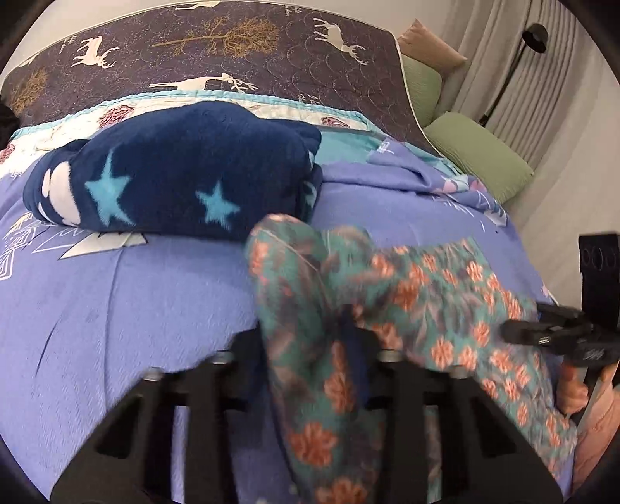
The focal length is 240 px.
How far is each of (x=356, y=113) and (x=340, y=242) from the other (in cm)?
70.4

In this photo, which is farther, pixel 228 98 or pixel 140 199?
pixel 228 98

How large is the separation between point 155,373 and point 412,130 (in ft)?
3.371

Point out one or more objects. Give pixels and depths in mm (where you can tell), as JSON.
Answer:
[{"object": "purple bedspread", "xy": [147, 294], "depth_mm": 110}, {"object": "dark deer-print quilt", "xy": [232, 50]}]

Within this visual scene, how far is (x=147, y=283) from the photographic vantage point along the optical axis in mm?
115

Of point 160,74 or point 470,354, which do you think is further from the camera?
point 160,74

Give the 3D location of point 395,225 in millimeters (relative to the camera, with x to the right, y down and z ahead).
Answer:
(82, -24, 212)

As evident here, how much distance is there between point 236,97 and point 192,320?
59.0 centimetres

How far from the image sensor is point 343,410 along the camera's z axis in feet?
0.281

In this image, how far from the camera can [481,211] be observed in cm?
34.3

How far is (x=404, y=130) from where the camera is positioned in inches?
30.65

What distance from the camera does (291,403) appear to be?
0.275 feet

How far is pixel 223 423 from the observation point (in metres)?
0.050

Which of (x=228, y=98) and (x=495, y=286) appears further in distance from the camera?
(x=228, y=98)

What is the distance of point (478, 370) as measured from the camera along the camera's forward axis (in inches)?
4.40

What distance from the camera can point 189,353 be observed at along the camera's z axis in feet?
0.316

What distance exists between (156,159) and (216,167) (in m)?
0.042

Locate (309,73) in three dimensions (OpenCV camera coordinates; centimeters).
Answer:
(0.8, -61.9, 65.8)
